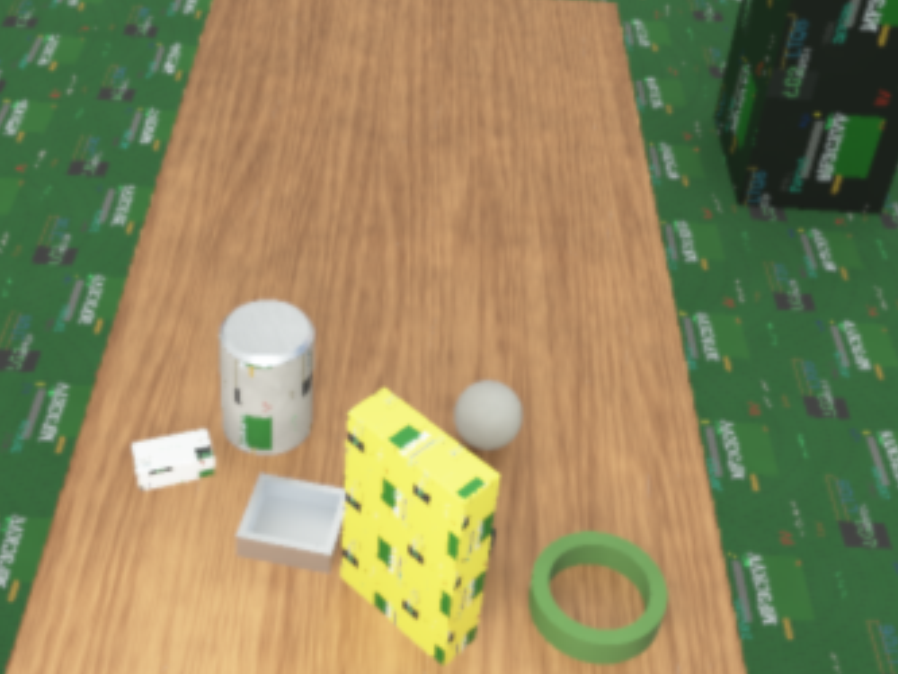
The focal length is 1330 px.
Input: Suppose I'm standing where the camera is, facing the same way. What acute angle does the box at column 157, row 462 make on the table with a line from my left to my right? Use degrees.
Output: 20
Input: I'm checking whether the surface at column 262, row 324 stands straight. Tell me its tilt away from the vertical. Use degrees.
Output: 90
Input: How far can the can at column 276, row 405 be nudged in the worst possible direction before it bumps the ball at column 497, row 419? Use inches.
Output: 5
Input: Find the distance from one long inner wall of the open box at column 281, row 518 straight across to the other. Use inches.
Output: 2
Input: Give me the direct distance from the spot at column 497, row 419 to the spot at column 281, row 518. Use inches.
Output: 7
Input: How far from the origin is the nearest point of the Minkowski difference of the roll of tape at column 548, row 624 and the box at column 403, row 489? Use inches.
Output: 2
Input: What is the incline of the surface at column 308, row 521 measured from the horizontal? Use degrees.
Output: 0
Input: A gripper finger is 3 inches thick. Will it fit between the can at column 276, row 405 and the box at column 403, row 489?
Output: Yes.
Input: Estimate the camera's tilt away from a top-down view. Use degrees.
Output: 47
